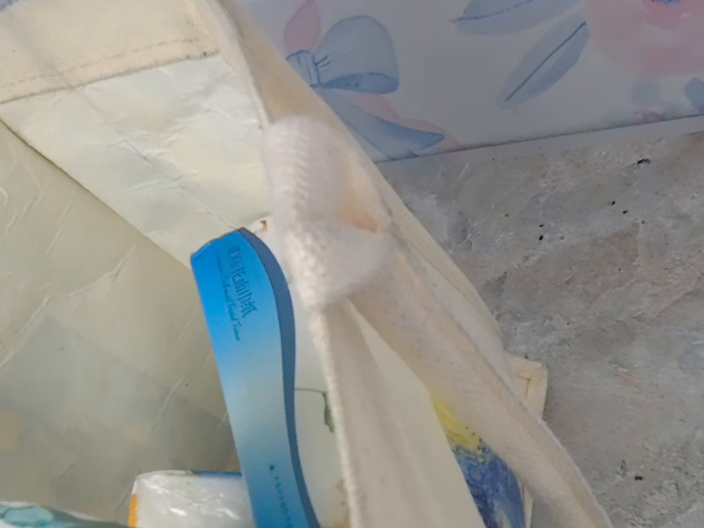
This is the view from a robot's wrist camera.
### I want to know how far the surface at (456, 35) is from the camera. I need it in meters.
Around 0.461 m.

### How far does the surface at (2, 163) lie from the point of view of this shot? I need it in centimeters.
26.7 cm.

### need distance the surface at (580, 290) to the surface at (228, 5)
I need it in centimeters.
31.7 cm or so.

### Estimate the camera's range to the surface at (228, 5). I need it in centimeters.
Depth: 16.7 cm.

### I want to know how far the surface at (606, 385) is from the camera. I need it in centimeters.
It's 37.9 cm away.

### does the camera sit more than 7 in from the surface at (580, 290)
yes

